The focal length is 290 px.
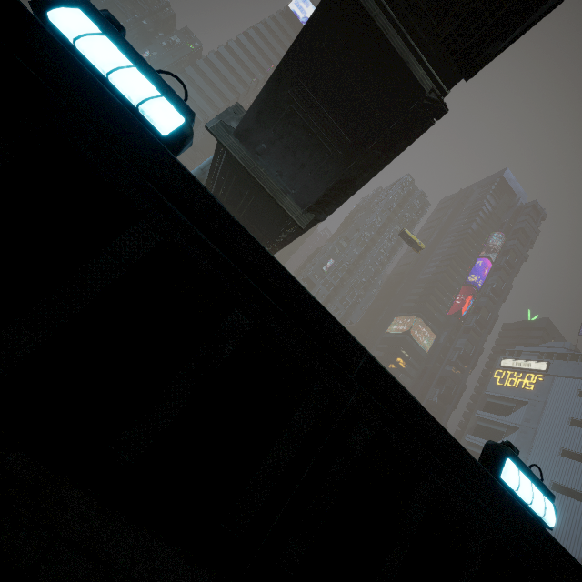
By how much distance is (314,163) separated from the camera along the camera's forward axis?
37.4ft

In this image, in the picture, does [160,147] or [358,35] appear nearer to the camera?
[160,147]

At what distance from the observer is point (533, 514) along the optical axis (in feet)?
11.4

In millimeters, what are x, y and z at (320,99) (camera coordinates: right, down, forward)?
(1035, -6707, 10195)

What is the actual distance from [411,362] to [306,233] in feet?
141

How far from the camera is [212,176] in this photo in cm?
1563

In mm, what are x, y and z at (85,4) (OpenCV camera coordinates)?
(-1576, -2195, 2227)

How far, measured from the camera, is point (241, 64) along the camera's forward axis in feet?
195

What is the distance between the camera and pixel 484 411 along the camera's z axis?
6538 cm

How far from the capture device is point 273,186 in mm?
12219

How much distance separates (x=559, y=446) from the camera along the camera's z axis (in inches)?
1996

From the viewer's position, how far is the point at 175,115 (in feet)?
7.76

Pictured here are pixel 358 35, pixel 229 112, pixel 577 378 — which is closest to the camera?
pixel 358 35

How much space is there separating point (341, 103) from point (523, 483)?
1104 centimetres

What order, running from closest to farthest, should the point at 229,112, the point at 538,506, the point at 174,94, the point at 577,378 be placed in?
the point at 174,94 → the point at 538,506 → the point at 229,112 → the point at 577,378

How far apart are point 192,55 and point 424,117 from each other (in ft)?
237

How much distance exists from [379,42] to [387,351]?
249ft

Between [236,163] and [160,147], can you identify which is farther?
[236,163]

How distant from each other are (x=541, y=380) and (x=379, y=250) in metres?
43.8

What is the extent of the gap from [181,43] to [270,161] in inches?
2704

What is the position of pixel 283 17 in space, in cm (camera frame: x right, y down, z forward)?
(-173, -6116, 6512)

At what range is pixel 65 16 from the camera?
82.9 inches

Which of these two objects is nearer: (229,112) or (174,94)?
(174,94)
